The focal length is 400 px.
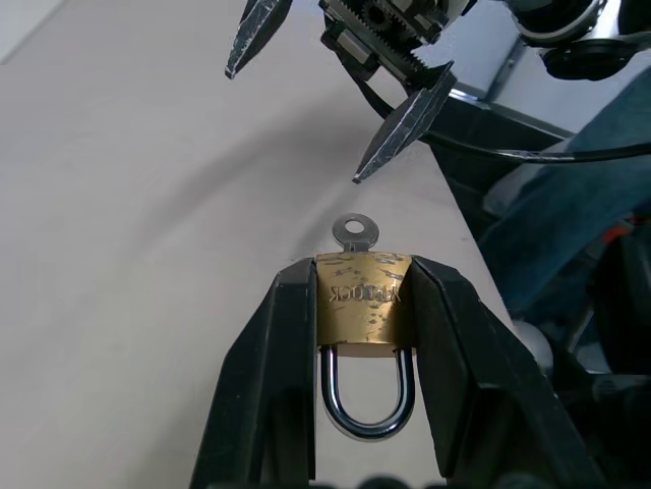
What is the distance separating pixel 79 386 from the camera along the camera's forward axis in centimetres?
16.1

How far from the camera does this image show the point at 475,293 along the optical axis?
0.078 meters

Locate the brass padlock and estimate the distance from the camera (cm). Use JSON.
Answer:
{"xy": [362, 306], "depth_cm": 8.7}

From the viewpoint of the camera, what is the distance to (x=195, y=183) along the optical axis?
25.6cm

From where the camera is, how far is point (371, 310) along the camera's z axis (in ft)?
0.285

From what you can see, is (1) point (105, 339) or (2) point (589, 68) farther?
(2) point (589, 68)

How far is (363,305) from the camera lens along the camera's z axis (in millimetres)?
87

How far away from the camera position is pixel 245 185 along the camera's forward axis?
0.269m

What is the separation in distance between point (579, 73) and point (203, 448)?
0.368 metres

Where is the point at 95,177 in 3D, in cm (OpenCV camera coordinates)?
(-13.5, -4.0, 23.2)

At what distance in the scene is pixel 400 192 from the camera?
0.308 m

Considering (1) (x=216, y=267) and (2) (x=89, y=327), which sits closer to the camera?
(2) (x=89, y=327)

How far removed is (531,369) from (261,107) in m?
0.317

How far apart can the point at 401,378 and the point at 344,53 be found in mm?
148

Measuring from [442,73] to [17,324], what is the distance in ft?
0.703

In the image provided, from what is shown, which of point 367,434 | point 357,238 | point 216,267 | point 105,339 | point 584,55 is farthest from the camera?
point 584,55

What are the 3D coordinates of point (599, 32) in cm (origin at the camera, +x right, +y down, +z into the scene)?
(19.5, -15.2, 28.1)

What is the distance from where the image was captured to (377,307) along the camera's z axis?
0.087 metres
